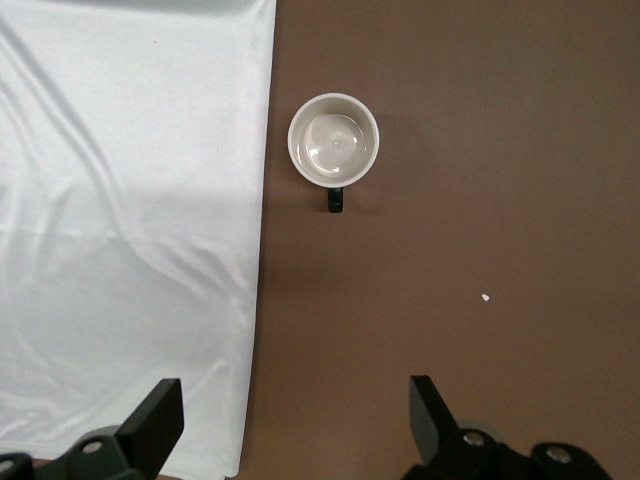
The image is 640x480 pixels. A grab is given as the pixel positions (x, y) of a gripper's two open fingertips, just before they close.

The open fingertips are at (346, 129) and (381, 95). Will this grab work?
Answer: Yes

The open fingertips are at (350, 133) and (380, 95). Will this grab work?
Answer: Yes

